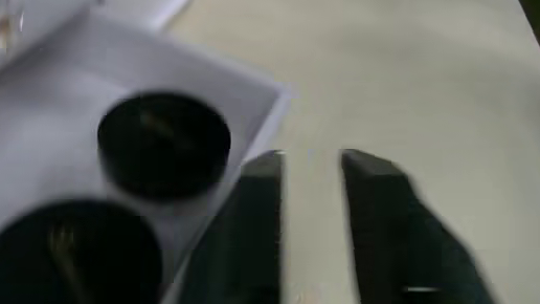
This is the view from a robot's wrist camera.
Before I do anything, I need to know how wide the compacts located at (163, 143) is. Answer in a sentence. I'd estimate 0.048 meters.
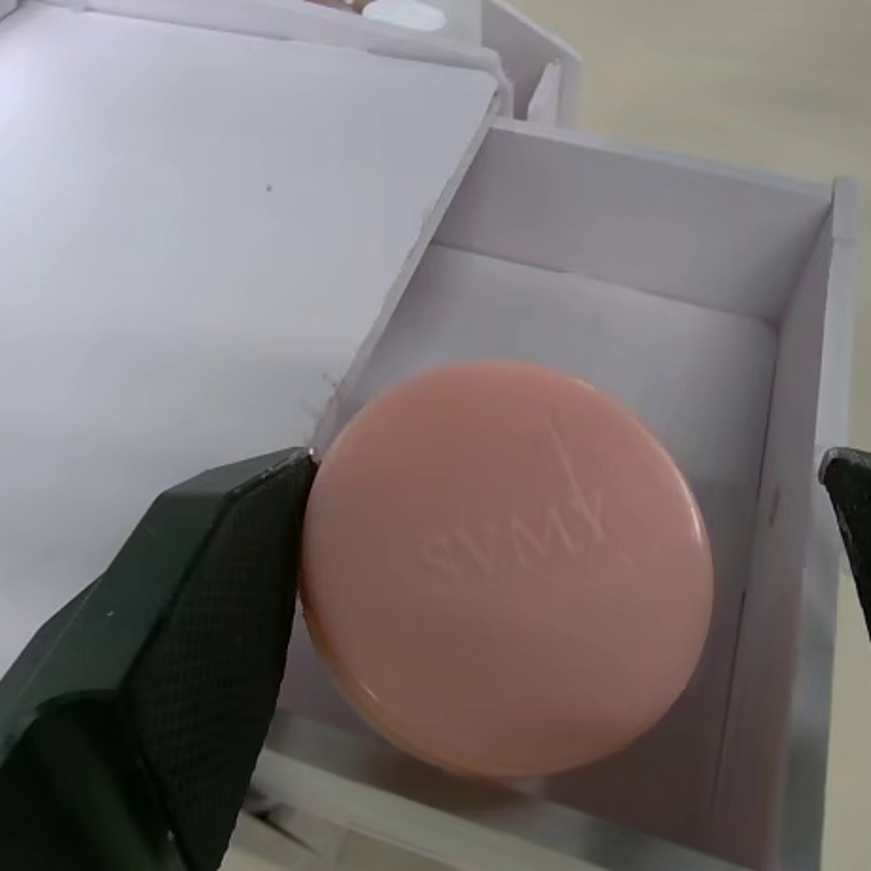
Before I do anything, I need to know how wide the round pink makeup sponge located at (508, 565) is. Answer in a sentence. I'd estimate 0.048 meters.
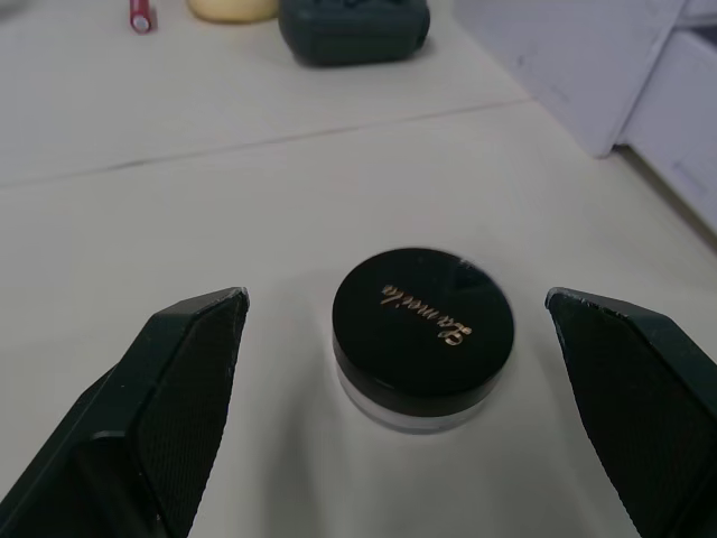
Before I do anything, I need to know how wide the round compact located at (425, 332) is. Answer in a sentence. I'd estimate 0.049 meters.
